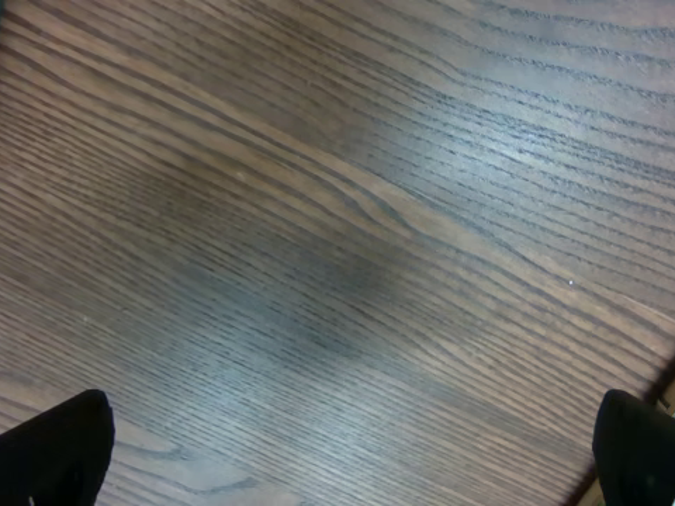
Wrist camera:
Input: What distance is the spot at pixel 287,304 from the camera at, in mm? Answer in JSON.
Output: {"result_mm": 208}
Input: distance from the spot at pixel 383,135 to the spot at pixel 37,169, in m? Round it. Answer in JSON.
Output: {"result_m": 0.15}
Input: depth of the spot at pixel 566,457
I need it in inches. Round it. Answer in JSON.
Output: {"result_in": 9}
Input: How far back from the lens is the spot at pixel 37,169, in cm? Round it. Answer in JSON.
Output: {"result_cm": 20}
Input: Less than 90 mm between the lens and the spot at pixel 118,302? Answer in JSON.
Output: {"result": false}
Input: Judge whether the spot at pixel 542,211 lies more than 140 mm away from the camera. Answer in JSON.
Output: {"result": true}
